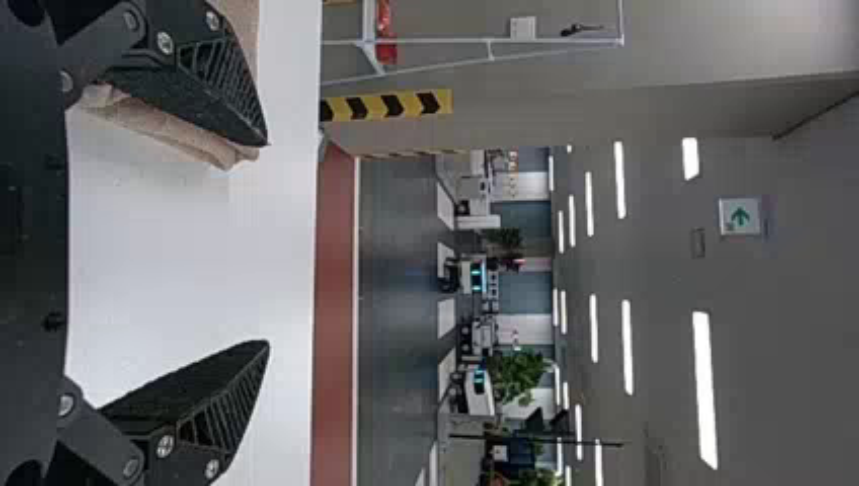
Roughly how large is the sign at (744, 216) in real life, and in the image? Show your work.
Real span ≈ 23.6 cm
Edges: (720, 216), (760, 216)
Span in the image = 760 − 720 = 40 px
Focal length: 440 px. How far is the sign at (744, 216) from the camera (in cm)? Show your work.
Depth = focal length × real span / span in the image = 440 × 23.6 / 40 = 259.6 cm
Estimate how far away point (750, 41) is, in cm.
196.3
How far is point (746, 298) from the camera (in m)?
3.02
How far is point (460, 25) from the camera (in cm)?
222.1
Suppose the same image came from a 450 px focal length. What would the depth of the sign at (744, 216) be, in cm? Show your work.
Depth = focal length × real span / span in the image = 450 × 23.6 / 40 = 265.5 cm
